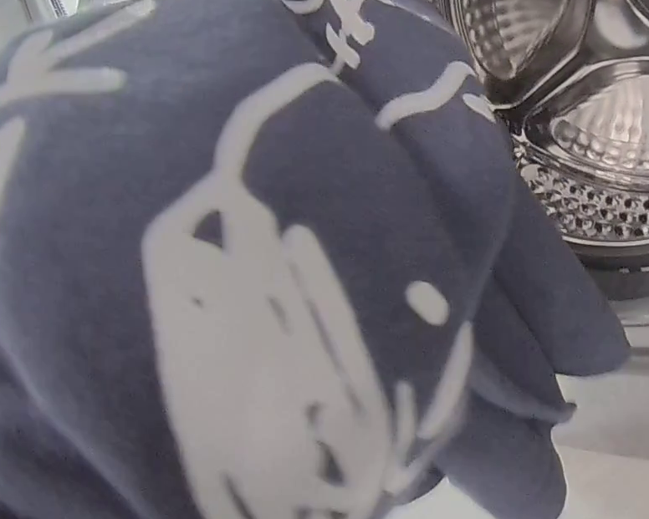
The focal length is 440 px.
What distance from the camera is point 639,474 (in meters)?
0.448

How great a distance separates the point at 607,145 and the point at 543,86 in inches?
4.85

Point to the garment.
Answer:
[215,272]

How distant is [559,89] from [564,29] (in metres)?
0.096

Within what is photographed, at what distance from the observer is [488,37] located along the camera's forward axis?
1.663 feet

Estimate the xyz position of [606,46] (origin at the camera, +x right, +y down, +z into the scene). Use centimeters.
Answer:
(31.3, -23.9, 38.2)

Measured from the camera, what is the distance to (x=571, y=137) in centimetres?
51.9

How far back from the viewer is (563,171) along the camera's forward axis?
53.8 centimetres

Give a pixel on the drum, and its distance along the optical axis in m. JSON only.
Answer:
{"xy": [624, 119], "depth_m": 0.437}

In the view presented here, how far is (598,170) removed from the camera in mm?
504

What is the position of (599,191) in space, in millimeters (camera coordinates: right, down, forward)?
(354, -76, 492)

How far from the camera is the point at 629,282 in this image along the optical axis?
296 millimetres

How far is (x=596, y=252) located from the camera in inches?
13.43

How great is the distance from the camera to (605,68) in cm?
40.5
